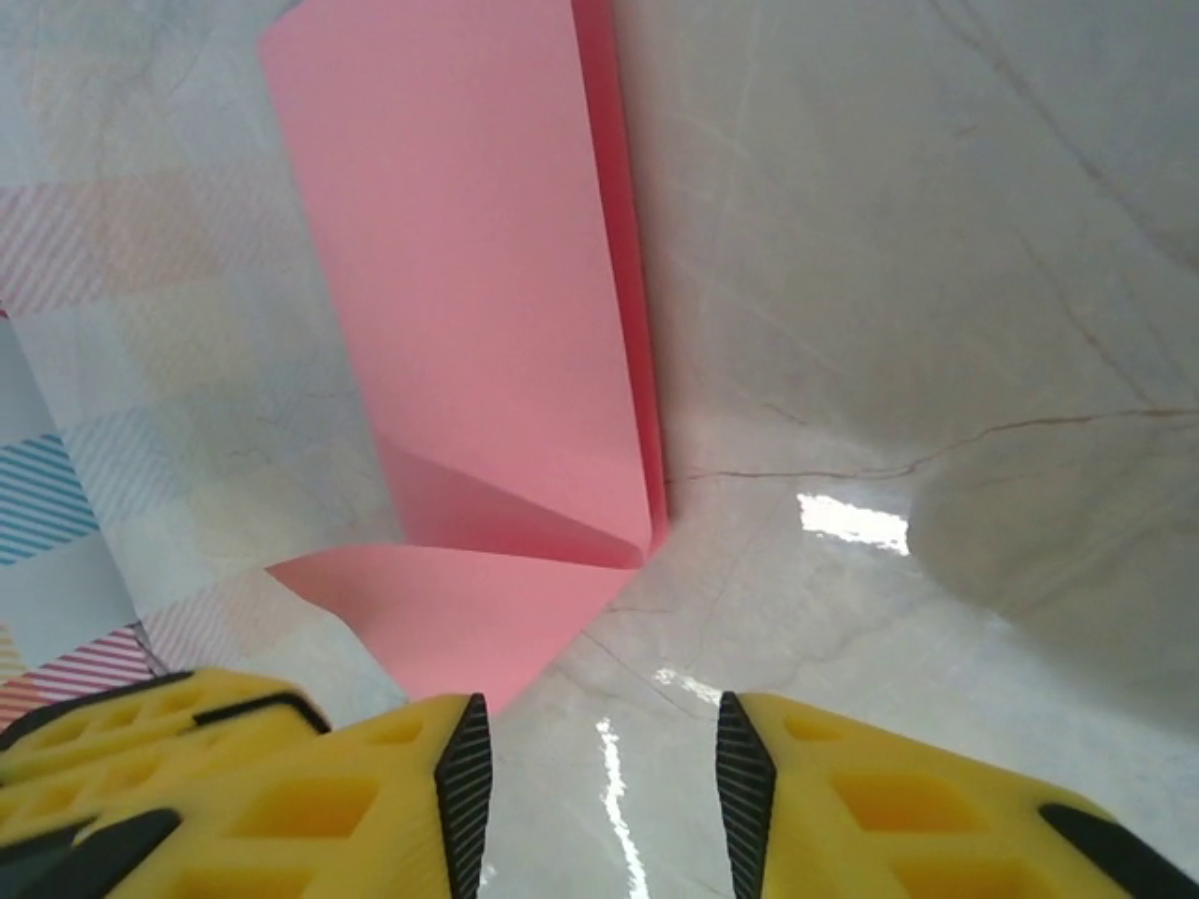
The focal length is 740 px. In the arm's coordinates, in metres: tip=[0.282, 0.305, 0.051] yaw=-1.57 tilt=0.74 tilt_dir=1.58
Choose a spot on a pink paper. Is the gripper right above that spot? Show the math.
Pink paper: at (459, 160)
Spot straight below the gripper: (768, 584)
Offset right in the image ≈ -0.063 m
Offset up in the image ≈ 0.062 m
Image right, in the arm's axes = (cos(yaw), sin(yaw)) = (cos(-1.57), sin(-1.57)) = (0.001, -1.000)
Image up, in the arm's axes = (-sin(yaw), cos(yaw)) = (1.000, 0.001)
Move = offset right × image right + offset up × image up = -0.063 × (0.001, -1.000) + 0.062 × (1.000, 0.001) = (0.062, 0.063) m
Target = tip + move = (0.282, 0.305) + (0.062, 0.063) = (0.344, 0.368) m
Distance to move = √(0.062² + 0.063²) = 0.088 m
Lined up (within 0.02 m)? 0.088 ≥ 0.02, so no
